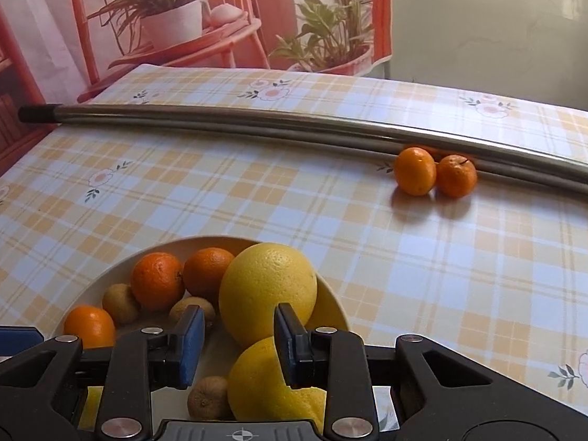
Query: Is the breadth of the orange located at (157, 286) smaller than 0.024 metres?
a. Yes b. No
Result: b
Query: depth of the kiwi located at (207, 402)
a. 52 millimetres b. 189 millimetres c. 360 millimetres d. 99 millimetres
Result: b
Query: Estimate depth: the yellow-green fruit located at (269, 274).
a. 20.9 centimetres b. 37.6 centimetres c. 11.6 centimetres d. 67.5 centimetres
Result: a
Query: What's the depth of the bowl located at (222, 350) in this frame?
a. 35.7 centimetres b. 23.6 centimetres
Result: b
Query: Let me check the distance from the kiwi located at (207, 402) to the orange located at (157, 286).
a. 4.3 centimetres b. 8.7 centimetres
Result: b
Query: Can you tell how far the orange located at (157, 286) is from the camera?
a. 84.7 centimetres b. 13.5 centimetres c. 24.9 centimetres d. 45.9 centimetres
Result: c
